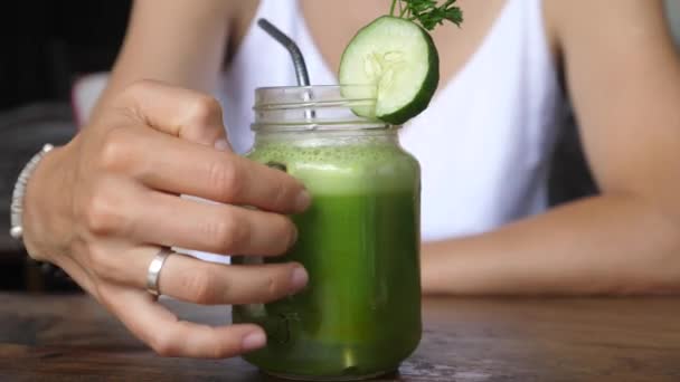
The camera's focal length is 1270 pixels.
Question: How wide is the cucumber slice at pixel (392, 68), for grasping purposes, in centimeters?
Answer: 4.4 centimeters

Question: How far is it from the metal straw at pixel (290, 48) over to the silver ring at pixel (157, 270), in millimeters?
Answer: 126 millimeters

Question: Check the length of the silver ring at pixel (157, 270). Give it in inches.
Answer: 0.8 inches

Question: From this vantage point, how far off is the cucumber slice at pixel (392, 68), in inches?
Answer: 21.0 inches

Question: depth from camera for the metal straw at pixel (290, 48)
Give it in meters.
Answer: 0.568 meters

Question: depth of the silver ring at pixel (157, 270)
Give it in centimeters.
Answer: 50.4 centimeters

